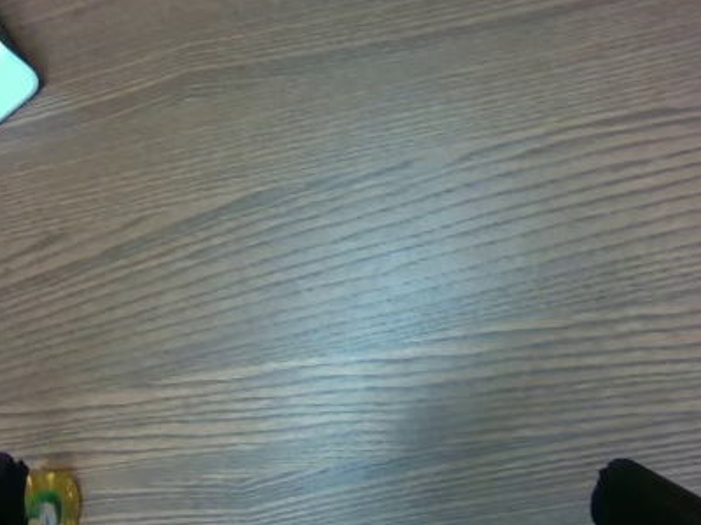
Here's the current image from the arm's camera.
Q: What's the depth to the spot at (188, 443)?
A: 0.379 metres
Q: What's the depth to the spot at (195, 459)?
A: 0.376 metres
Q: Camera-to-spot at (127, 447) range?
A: 0.383 metres
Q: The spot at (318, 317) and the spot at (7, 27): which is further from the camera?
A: the spot at (7, 27)
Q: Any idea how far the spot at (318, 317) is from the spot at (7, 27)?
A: 0.348 metres
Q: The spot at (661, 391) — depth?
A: 0.349 metres
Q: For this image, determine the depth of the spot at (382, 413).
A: 0.366 metres
